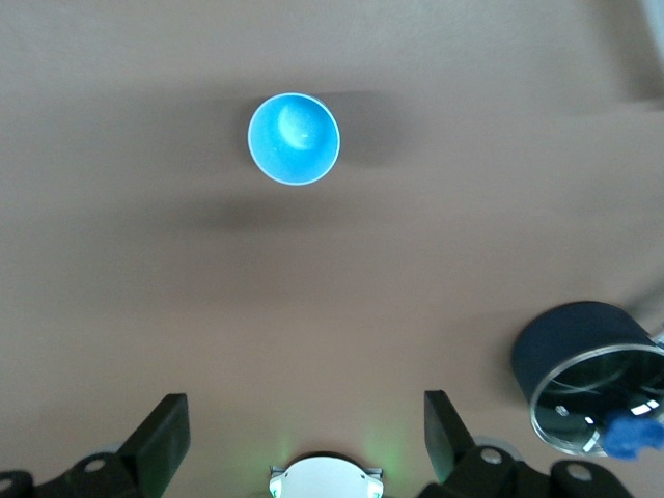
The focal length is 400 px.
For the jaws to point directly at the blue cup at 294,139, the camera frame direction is up.
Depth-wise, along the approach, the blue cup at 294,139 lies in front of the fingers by 10.2 inches.
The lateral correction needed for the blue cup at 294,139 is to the left.
